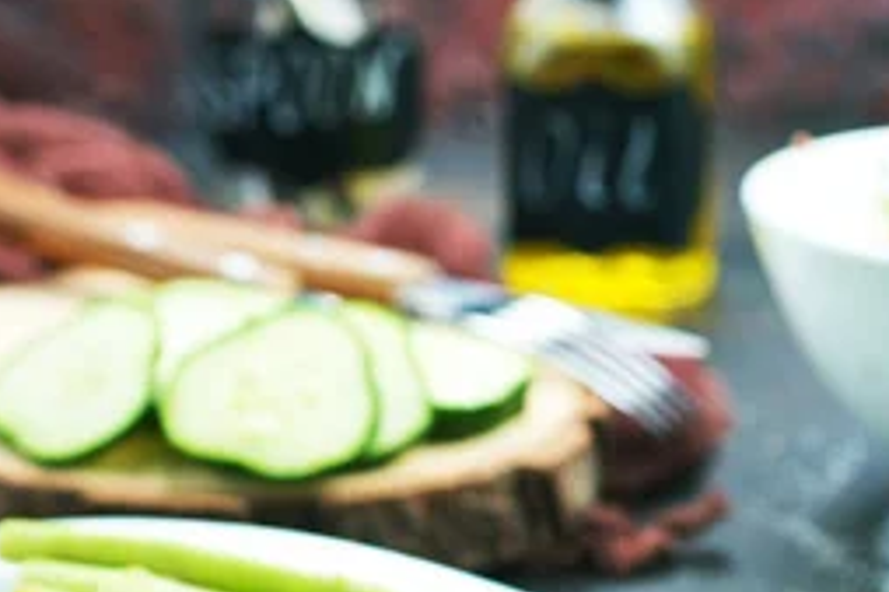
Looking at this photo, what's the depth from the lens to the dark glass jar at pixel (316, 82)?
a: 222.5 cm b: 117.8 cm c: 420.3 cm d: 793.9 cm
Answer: b
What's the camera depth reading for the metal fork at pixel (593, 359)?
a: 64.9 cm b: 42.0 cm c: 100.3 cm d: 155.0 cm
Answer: c
